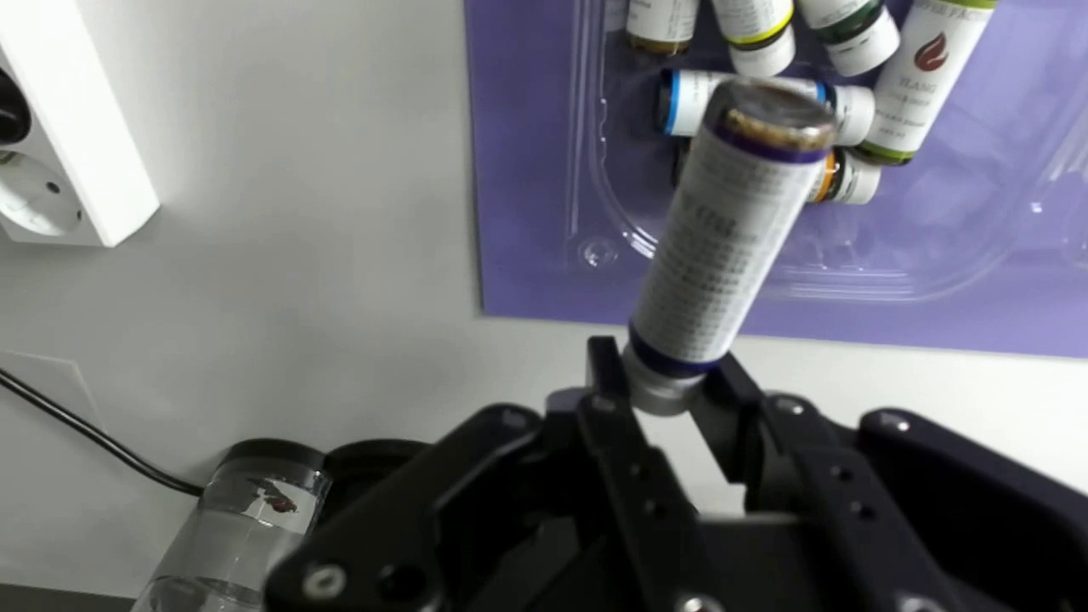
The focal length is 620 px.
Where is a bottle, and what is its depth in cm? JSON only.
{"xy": [723, 256], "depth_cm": 12.7}
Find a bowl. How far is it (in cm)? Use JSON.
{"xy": [919, 243], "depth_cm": 28.3}
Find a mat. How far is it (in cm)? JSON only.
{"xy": [527, 212], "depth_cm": 29.3}
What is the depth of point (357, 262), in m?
0.321
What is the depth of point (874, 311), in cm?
31.2
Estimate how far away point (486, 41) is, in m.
0.245
